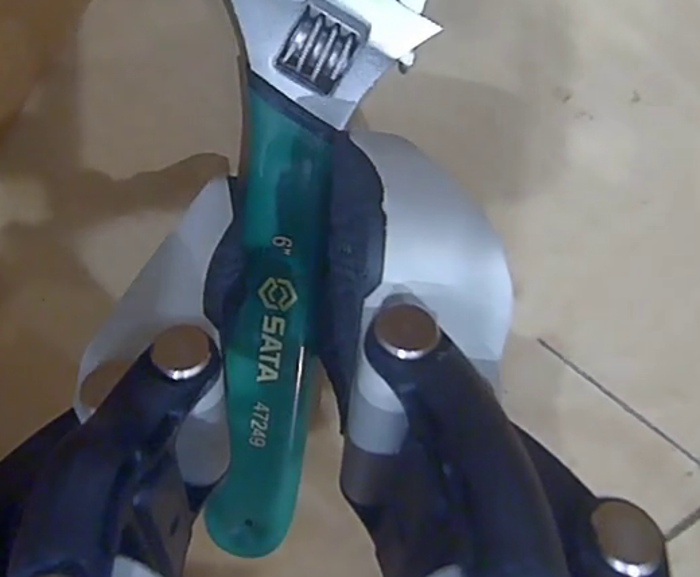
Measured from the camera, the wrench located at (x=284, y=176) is 112 millimeters away.
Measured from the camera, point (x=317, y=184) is 113 millimeters away.
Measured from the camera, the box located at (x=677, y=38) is 112 millimeters away.
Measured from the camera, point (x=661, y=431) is 149 millimeters away.
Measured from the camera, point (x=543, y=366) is 143 millimeters away.
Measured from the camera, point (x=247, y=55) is 109 millimeters away.
